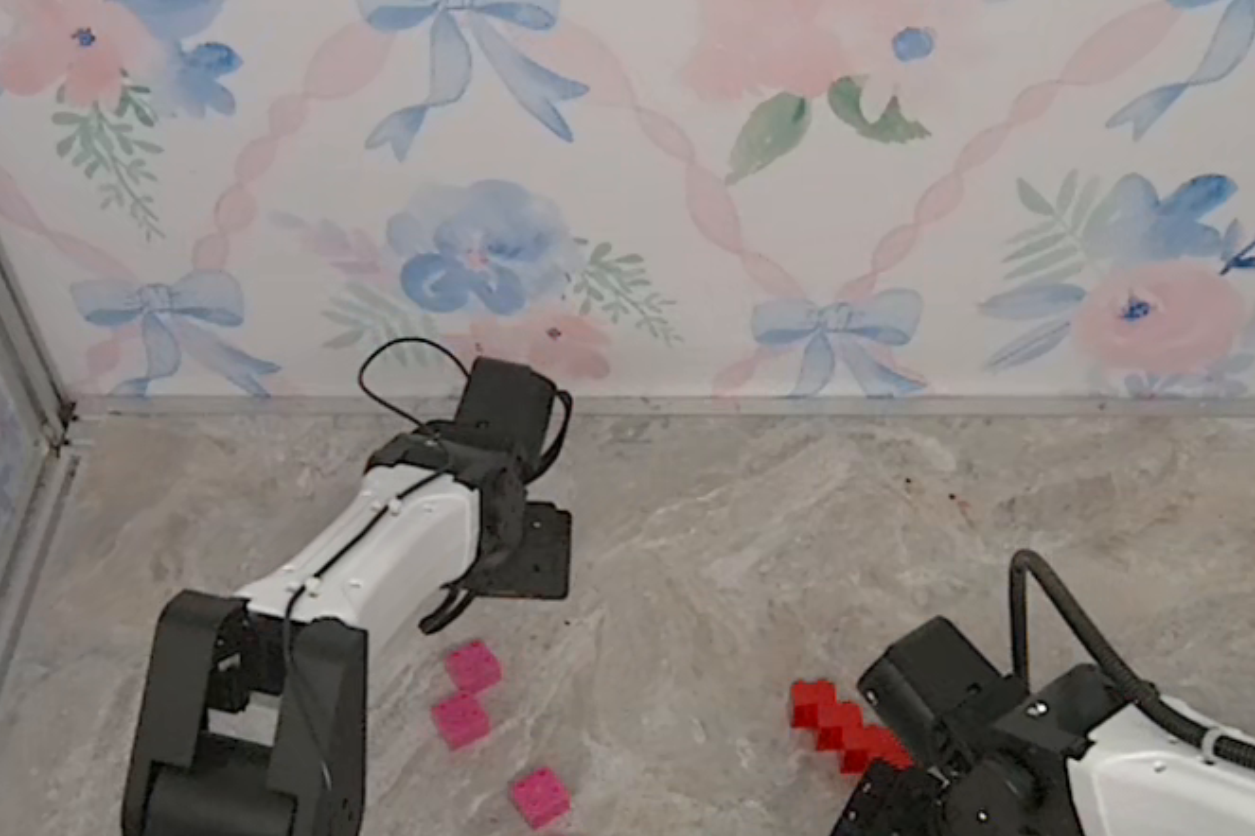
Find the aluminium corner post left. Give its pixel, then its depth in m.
(23, 341), 1.183 m
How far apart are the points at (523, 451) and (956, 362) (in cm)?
56.7
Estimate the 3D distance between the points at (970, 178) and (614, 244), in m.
0.28
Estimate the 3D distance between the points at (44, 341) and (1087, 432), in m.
0.90
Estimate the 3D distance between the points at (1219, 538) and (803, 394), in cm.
36.8
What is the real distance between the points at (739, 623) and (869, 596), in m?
0.11
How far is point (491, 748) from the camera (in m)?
1.02
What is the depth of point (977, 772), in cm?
67.8
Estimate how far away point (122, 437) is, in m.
1.22
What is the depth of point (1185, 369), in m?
1.25
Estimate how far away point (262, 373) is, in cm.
124.4
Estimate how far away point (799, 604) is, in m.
1.10
